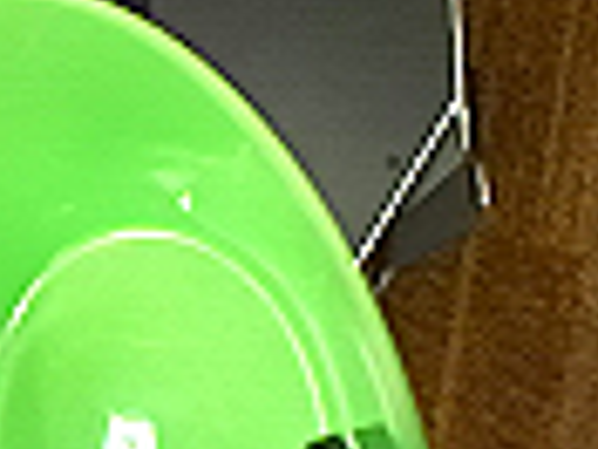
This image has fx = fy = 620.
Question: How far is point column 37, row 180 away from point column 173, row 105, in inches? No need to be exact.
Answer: 2 inches.

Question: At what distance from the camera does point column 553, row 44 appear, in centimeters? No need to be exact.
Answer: 66 centimeters.

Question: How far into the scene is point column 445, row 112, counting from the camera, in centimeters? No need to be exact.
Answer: 40 centimeters.

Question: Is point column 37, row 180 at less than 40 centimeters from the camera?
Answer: Yes.

